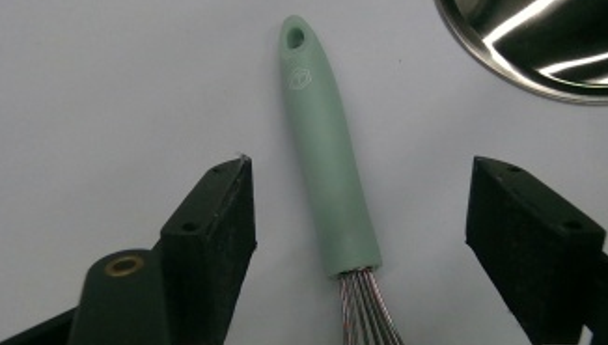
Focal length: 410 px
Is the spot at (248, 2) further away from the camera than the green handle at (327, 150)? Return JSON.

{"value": true}

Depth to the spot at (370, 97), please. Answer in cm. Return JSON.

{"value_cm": 19.3}

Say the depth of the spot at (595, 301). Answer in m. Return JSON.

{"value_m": 0.067}

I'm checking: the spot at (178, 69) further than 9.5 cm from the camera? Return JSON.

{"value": true}

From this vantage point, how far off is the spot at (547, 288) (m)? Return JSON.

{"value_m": 0.070}

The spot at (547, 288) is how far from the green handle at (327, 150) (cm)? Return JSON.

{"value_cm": 10.2}

